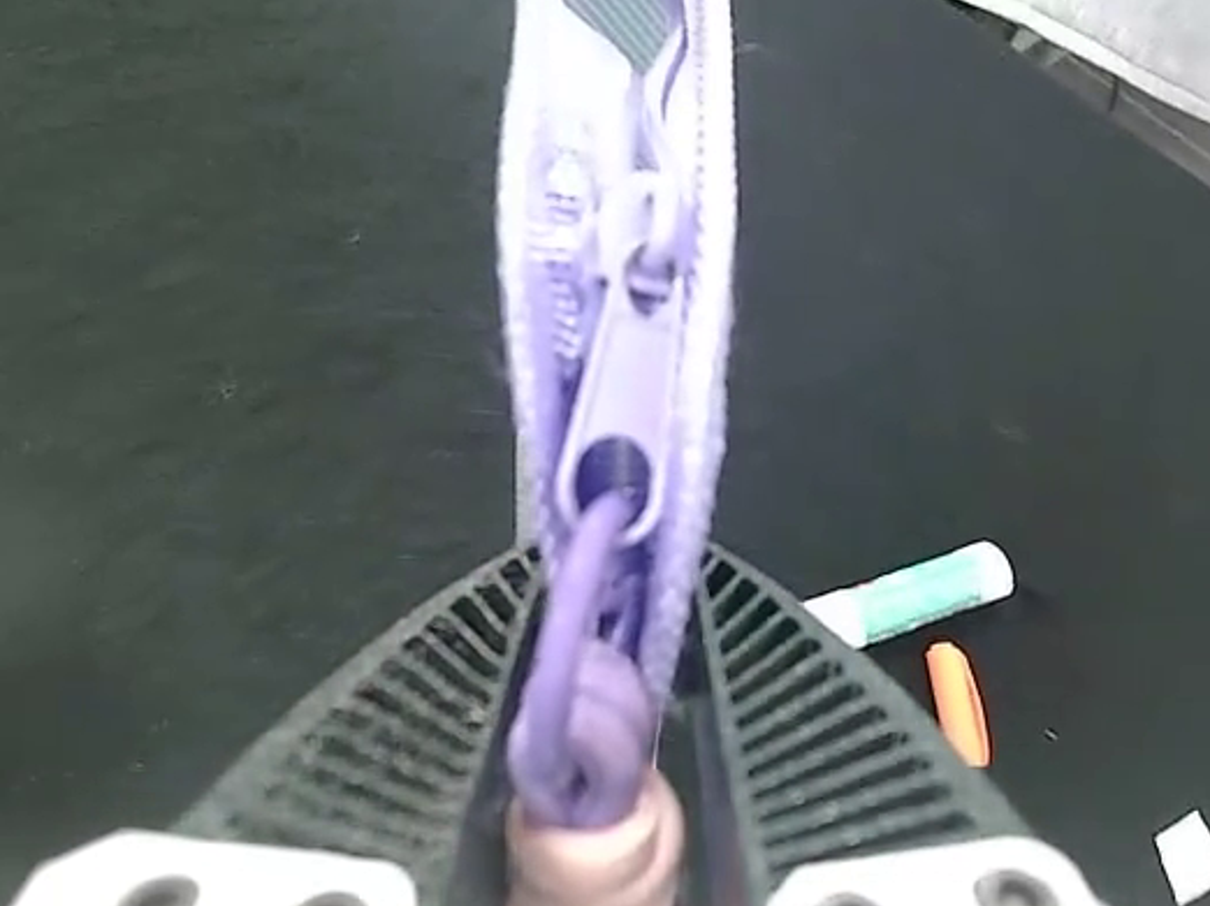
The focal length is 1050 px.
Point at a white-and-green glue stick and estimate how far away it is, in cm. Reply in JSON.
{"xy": [882, 608], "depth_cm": 35.6}
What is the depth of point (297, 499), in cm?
35.2
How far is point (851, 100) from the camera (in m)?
0.466
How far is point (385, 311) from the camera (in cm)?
38.6
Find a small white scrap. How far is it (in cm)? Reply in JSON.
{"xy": [1194, 860], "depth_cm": 35.2}
